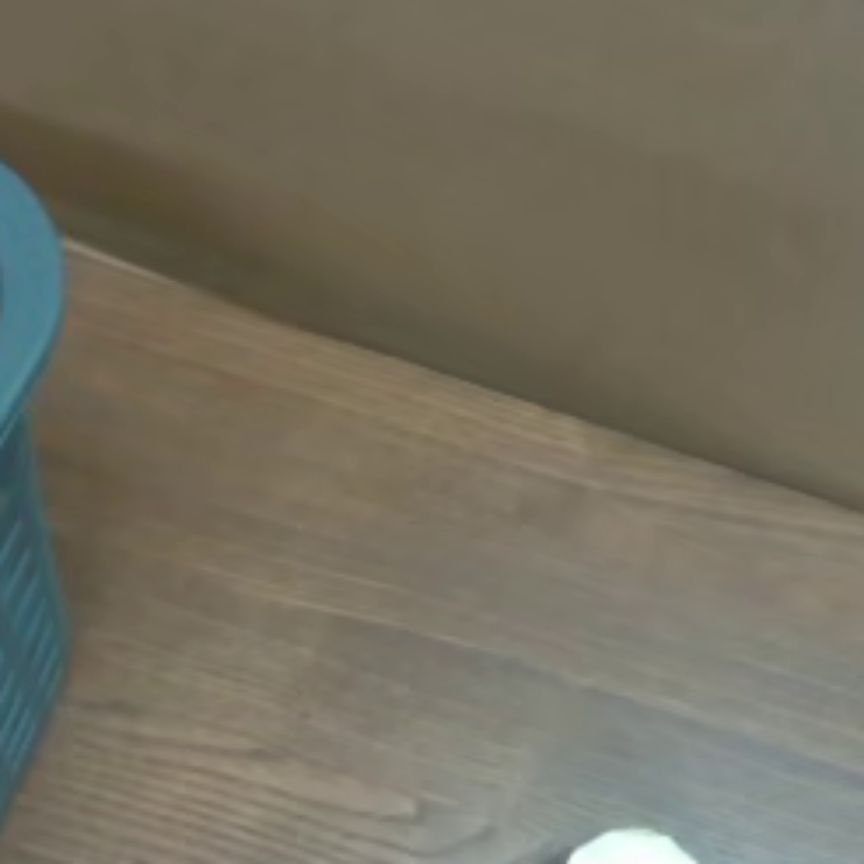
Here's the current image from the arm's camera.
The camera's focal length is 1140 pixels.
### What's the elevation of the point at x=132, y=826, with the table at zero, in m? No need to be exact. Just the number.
0.00

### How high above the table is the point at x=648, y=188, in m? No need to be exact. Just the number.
0.17

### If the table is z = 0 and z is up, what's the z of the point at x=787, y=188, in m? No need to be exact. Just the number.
0.20

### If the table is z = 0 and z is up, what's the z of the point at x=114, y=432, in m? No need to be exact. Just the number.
0.00

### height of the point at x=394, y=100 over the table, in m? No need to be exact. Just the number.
0.17

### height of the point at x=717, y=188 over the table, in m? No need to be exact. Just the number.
0.18

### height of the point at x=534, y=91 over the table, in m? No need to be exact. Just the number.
0.20

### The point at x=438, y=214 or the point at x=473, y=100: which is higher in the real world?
point at x=473, y=100

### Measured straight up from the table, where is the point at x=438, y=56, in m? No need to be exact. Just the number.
0.20

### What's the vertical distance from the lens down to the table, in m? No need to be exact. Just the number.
0.56

